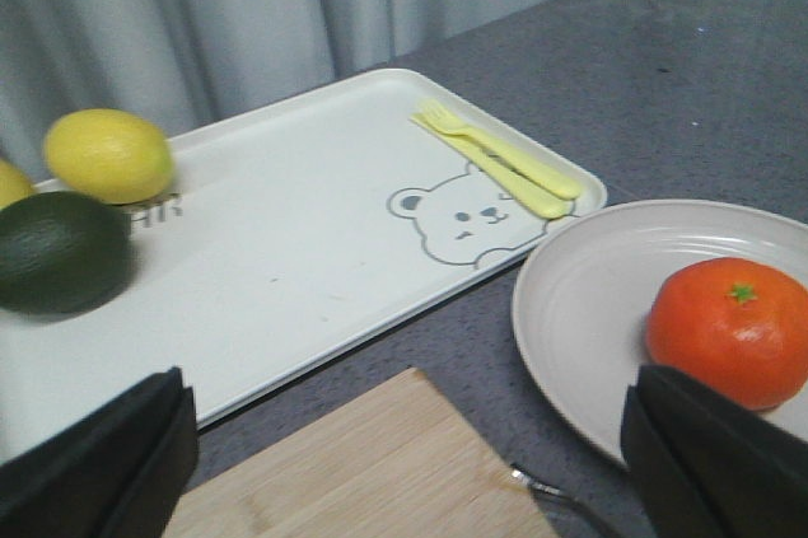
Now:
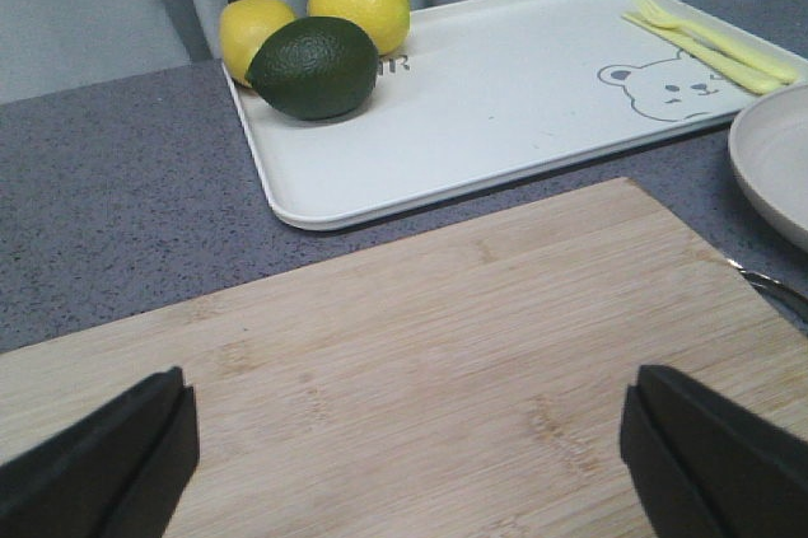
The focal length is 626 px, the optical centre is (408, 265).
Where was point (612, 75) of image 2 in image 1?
[403, 204]
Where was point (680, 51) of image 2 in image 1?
[468, 163]
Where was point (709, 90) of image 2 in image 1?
[499, 216]
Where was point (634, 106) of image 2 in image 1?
[425, 246]
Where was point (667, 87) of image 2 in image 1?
[458, 215]
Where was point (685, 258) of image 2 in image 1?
[477, 487]
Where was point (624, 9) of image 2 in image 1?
[413, 109]
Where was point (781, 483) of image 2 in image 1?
on the gripper
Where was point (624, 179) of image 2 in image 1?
[412, 371]
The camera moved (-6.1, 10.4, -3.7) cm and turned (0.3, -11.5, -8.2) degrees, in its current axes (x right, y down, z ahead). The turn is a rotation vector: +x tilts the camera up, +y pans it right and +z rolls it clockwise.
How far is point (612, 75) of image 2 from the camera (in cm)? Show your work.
In image 1: (403, 204)
Lens distortion: small
Corrected for the turn = (403, 204) rotated by (-0.3, 11.5, 8.2) degrees = (538, 215)
Disparity in y = 215 - 75 = 140 px
Pixels from centre = 215 - 265 = -50 px
Depth = (focal length × move down - pixels from centre × move ahead) / disparity = (626 × 10.4 - (-50) × (-3.7)) / 140 = (6510.4 - 185) / 140 = 6325.4 / 140 = 45.2 cm
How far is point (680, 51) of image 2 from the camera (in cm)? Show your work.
In image 1: (468, 163)
Lens distortion: small
Corrected for the turn = (468, 163) rotated by (-0.3, 11.5, 8.2) degrees = (613, 181)
Disparity in y = 181 - 51 = 130 px
Pixels from centre = 181 - 265 = -84 px
Depth = (focal length × move down - pixels from centre × move ahead) / disparity = (626 × 10.4 - (-84) × (-3.7)) / 130 = (6510.4 - 310.8) / 130 = 6199.6 / 130 = 47.7 cm
